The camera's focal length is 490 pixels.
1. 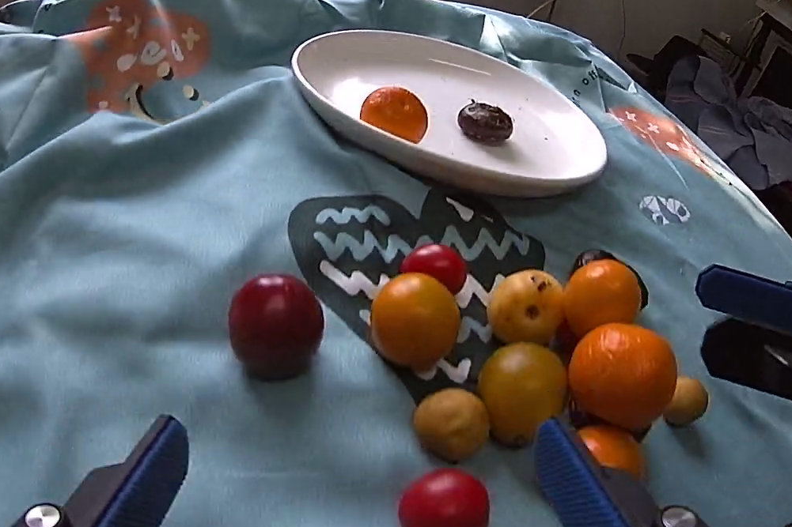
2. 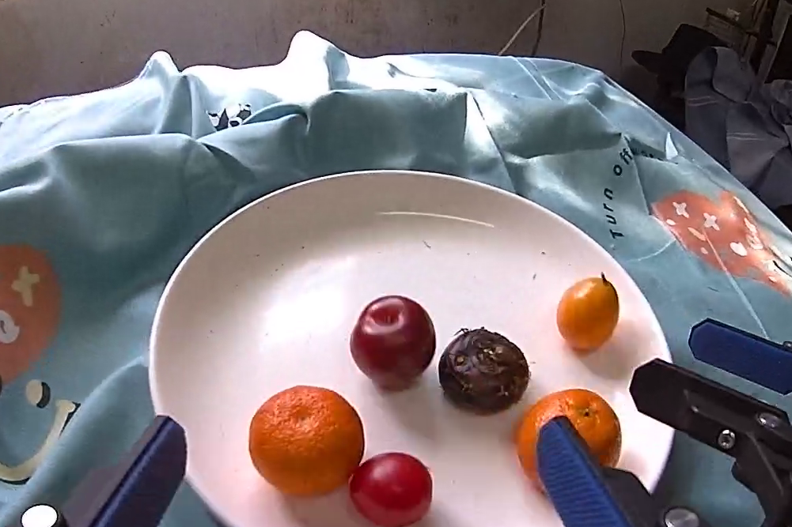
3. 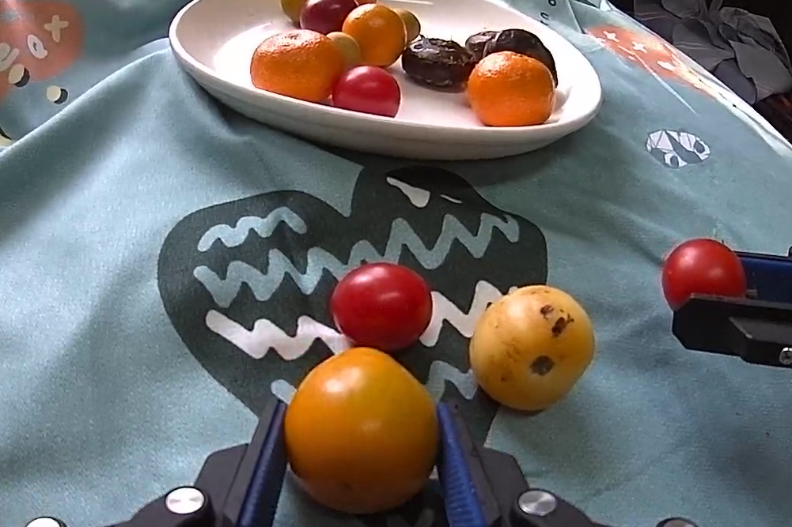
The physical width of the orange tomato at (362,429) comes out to 37 millimetres.
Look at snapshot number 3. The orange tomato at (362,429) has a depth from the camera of 103 millimetres.
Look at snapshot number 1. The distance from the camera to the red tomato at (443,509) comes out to 143 millimetres.
